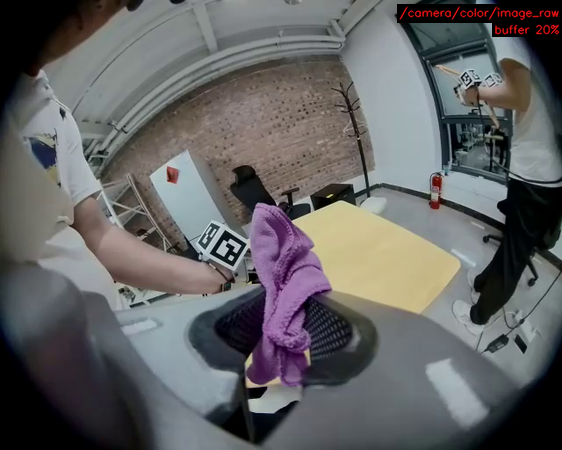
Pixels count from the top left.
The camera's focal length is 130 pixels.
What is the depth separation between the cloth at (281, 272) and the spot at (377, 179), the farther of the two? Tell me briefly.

2.10 meters.

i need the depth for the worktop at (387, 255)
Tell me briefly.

Maybe 0.31 meters.

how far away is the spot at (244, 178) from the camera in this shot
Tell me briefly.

About 1.36 meters.

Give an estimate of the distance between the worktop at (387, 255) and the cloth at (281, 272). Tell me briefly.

Around 0.36 meters.

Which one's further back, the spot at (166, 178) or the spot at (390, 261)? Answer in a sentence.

The spot at (166, 178) sits farther back.

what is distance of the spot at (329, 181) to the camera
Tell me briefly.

Close to 2.07 meters.

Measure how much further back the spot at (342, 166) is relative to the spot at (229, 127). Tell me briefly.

Just about 0.51 meters.

